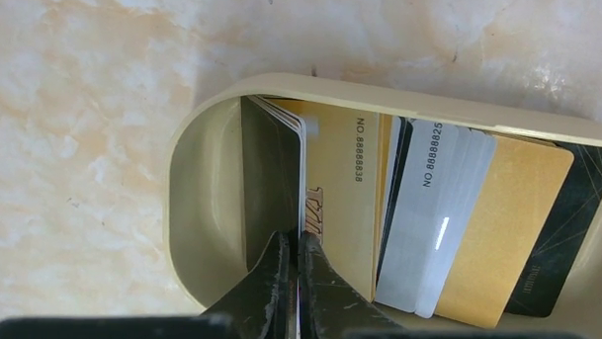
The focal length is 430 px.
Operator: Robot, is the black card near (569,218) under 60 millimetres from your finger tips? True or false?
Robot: False.
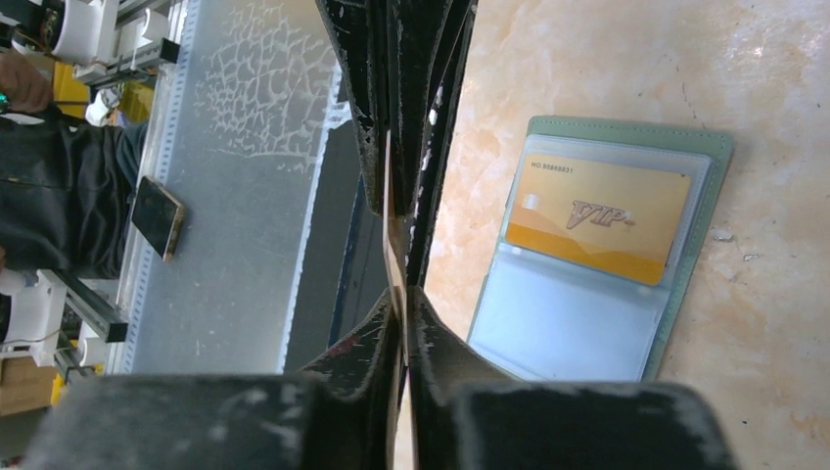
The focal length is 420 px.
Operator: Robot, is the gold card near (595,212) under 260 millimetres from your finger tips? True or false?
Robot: True.
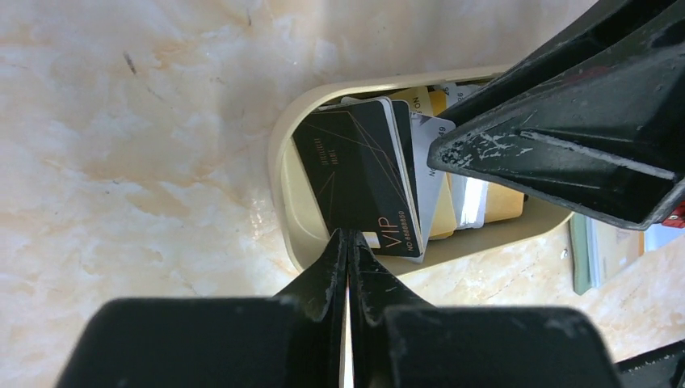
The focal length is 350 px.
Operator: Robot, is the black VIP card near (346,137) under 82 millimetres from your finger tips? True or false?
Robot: True.
